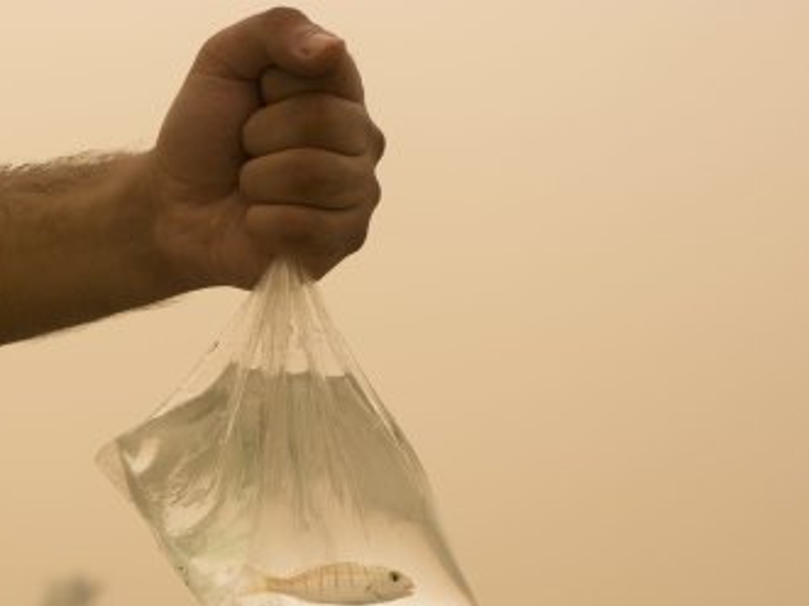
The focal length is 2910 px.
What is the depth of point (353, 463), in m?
1.200
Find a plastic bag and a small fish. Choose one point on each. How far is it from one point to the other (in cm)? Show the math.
Plastic bag: pixel (294, 482), depth ~ 119.2 cm
Small fish: pixel (340, 585), depth ~ 115.8 cm
Difference in the image plane ~ 4.4 cm
Depth difference = 119.2 - 115.8 = 3.4 cm
Total distance = sqrt(difference in the image plane**2 + depth difference**2) = sqrt(4.4**2 + 3.4**2) = 5.6 cm
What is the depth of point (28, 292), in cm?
121.2
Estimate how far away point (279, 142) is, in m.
1.115
